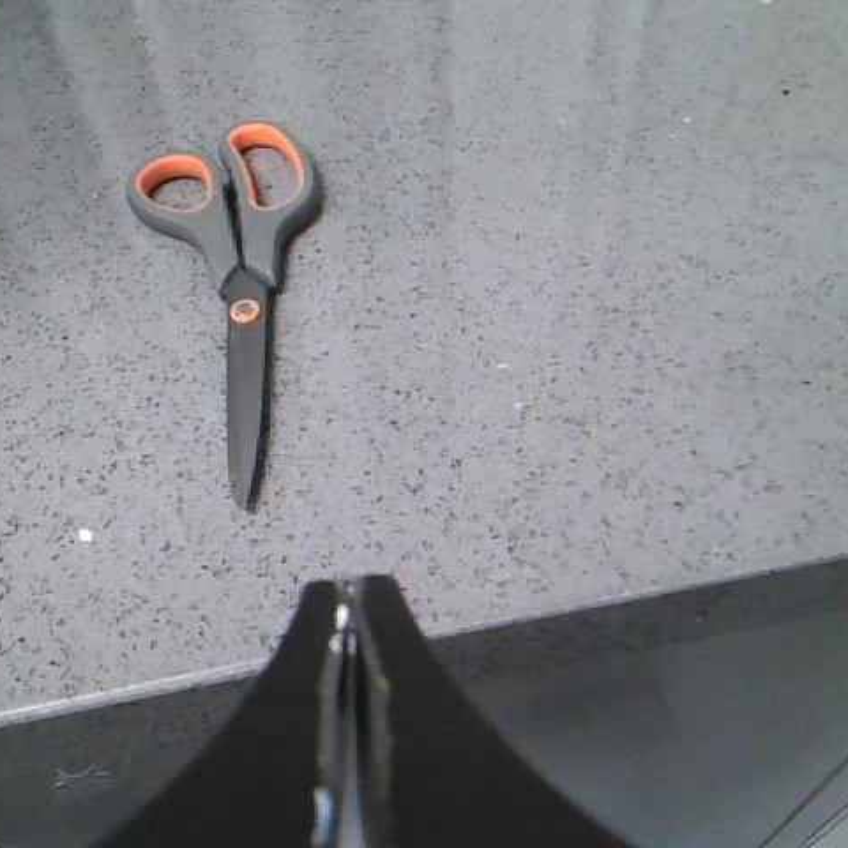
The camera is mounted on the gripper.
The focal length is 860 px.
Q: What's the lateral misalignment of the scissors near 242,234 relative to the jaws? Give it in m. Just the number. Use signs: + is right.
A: -0.04
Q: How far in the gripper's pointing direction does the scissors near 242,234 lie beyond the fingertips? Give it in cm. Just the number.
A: 24
